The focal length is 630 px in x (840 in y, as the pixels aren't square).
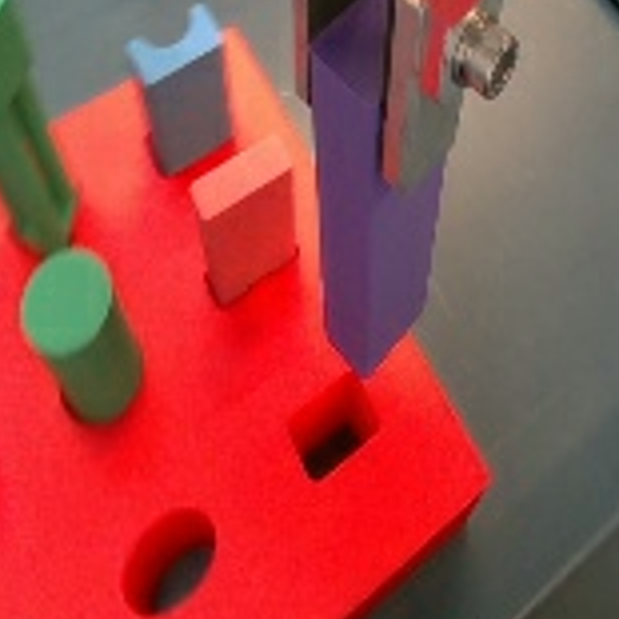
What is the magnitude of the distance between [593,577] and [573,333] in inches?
3.94

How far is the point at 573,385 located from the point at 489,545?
8.0 centimetres

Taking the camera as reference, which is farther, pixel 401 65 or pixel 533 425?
pixel 533 425

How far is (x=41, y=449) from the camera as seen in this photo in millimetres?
263

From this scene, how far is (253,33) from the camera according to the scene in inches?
16.28

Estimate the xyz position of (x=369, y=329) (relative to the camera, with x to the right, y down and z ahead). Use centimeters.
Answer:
(1.9, 0.4, 19.5)

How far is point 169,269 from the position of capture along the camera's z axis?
292 millimetres

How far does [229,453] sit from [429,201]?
0.128 m

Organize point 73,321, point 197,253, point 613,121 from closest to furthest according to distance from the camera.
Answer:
point 73,321 → point 197,253 → point 613,121

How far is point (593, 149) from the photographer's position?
1.240 ft

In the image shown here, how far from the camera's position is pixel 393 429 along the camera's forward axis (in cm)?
26.5

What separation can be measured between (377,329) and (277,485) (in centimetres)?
8.3

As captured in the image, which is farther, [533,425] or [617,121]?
[617,121]

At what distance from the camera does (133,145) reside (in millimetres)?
318

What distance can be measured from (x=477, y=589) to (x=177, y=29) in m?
0.315

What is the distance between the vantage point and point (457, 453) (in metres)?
0.262

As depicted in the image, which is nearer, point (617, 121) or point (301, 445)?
point (301, 445)

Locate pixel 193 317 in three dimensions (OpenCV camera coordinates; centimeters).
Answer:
(-5.2, 0.2, 28.4)

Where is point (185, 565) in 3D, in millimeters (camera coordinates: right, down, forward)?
(-55, 85, 288)

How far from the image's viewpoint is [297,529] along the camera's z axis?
251mm

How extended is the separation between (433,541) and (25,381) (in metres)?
0.179

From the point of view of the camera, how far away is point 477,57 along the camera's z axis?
105 mm

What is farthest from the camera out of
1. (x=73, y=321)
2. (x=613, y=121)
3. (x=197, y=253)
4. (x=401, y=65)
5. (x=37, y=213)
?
(x=613, y=121)
